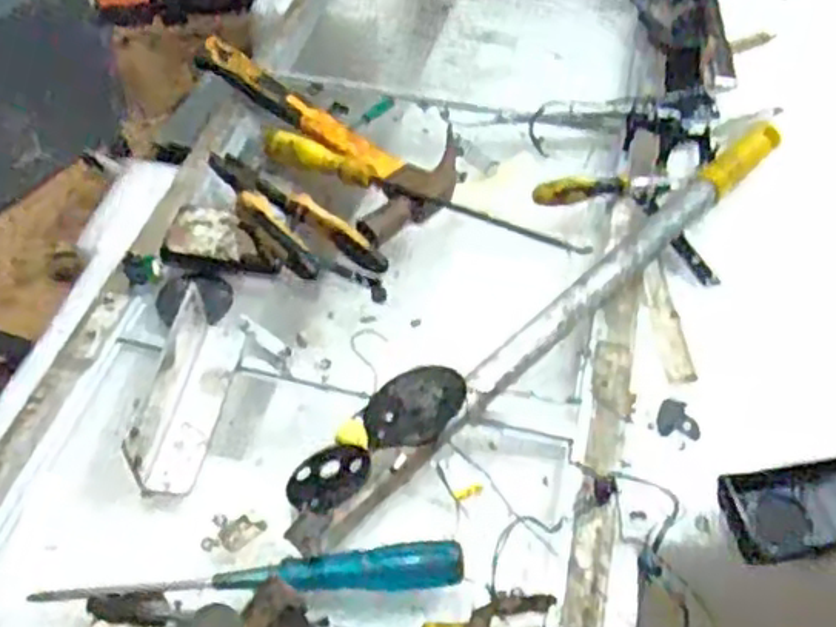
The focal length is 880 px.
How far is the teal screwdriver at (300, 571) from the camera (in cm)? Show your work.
Edges: (31, 593), (459, 582)
Real span parallel to the image plane: about 24.6 cm
Span in the image = sqrt((459 - 31)^2 + (593 - 582)^2) = 428 px
Distance = focal length * real span / span in the image = 880 * 24.6 / 428 = 50.6 cm
